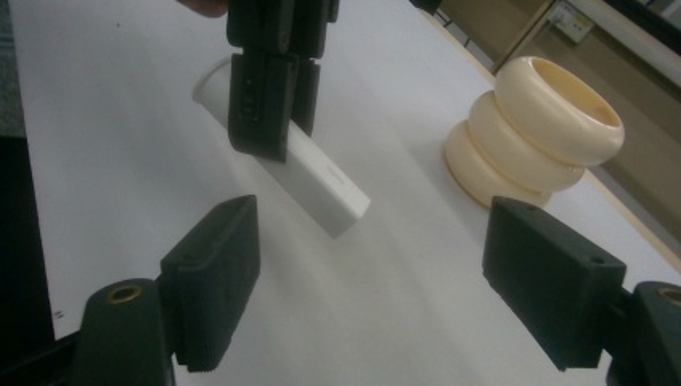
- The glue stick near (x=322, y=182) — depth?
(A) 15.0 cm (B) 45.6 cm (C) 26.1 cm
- A
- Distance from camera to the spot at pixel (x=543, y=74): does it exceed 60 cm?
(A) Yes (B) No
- B
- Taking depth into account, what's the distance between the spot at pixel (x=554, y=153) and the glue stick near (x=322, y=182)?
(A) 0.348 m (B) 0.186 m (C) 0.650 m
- B
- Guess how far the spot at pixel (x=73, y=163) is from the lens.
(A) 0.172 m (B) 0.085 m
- A
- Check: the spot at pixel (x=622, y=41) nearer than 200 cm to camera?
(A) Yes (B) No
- A
